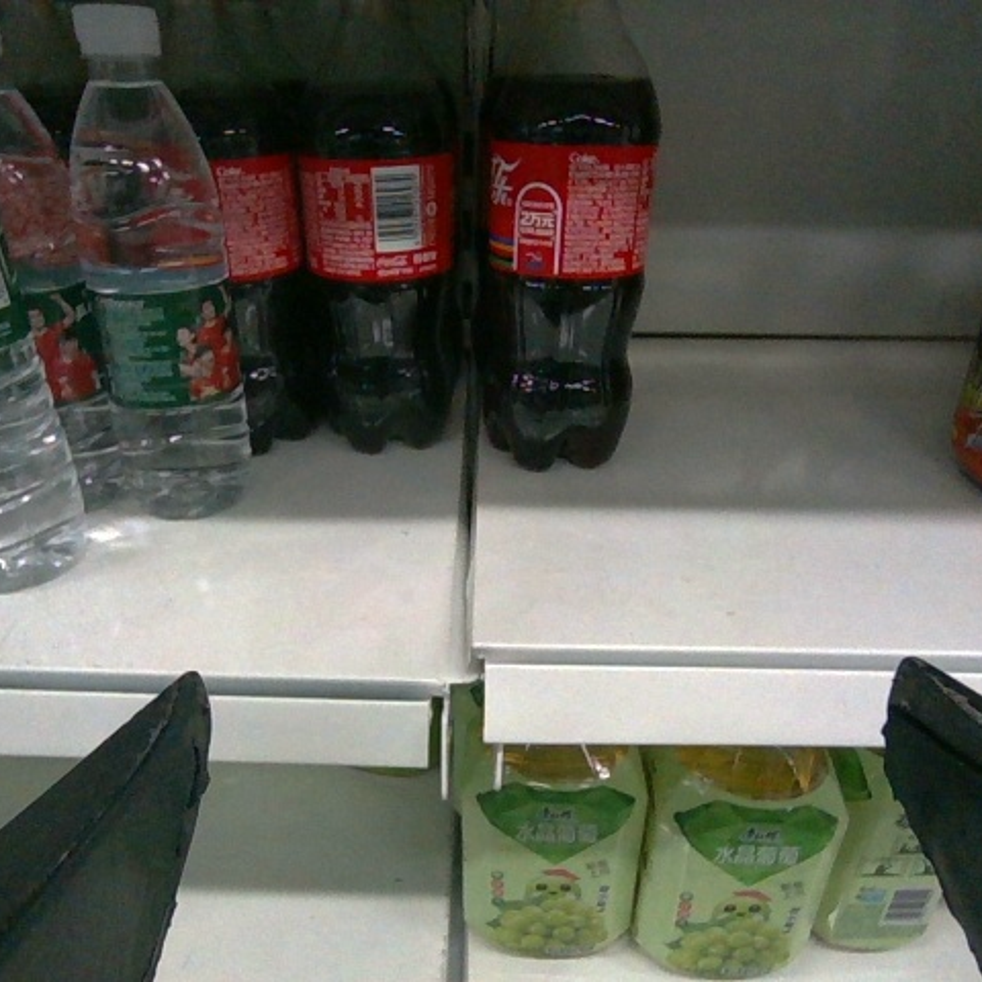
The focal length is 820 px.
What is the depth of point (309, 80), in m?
0.40
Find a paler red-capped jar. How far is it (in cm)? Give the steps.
Position in the image: (571, 117)
Edges: (483, 231), (647, 238)
Size in the image = √((647 - 483)² + (238 - 231)²) = 164 px
True size ≈ 7.9 cm
Distance from the camera = focal length · true size / size in the image = 820 · 7.9 / 164 = 39.5 cm
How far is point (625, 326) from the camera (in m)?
0.41
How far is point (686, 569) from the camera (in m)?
0.36
